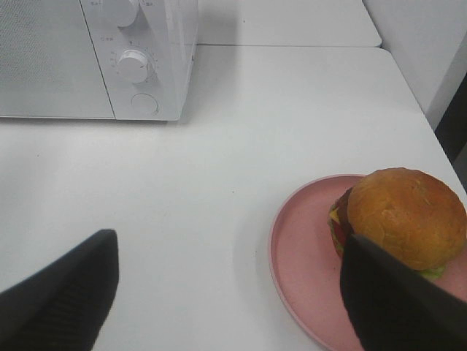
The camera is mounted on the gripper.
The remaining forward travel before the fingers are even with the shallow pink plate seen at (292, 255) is 208 mm.
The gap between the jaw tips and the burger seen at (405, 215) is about 231 mm.
